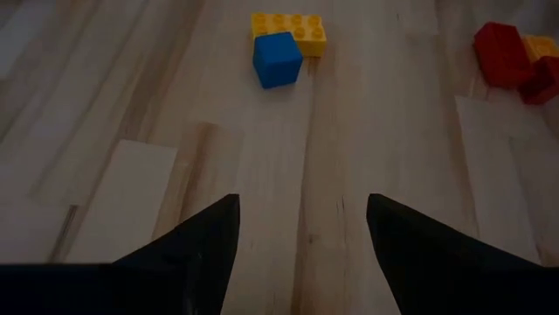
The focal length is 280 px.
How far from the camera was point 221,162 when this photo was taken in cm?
20.5

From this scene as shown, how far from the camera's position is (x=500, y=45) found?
0.887 feet

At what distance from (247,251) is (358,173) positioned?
10.1 centimetres

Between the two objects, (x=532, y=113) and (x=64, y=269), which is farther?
(x=532, y=113)

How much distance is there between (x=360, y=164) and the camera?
8.72 inches

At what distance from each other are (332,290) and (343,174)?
81 millimetres

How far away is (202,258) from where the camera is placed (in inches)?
2.72

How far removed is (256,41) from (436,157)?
17.5 cm

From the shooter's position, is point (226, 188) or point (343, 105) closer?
point (226, 188)

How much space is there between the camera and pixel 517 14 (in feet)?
1.11

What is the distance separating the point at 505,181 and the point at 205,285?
26.4cm

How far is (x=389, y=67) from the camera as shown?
270mm

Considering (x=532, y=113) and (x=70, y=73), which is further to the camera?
(x=532, y=113)

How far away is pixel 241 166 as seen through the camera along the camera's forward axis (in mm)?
206

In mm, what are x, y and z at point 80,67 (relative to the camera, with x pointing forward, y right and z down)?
(220, -158, -72)

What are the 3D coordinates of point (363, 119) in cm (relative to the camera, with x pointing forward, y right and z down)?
(24.0, 7.0, -3.4)

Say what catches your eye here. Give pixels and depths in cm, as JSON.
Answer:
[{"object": "yellow brick", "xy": [293, 29], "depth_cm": 24.3}, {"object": "blue cube", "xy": [277, 59], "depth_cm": 21.4}]

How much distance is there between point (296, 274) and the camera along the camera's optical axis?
0.595ft
